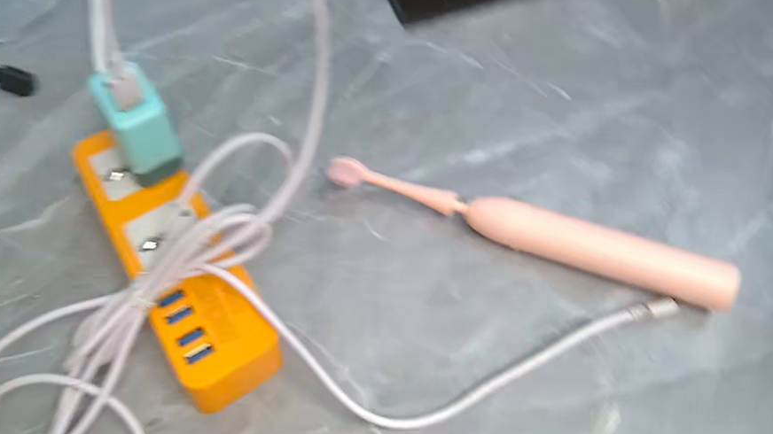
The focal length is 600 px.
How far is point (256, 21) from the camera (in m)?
0.430
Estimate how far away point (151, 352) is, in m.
0.304
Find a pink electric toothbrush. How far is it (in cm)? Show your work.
Position in the image: (525, 228)
Edge pixels: (327, 169), (738, 292)
Apparent span = √((738 − 327)² + (292 − 169)²) = 429 px
Real span ≈ 22.0 cm
Distance = focal length × real span ÷ apparent span = 600 × 22.0 ÷ 429 = 30.8 cm
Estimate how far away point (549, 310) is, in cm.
31.6
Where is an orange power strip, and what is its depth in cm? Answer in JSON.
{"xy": [217, 338], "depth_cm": 27.5}
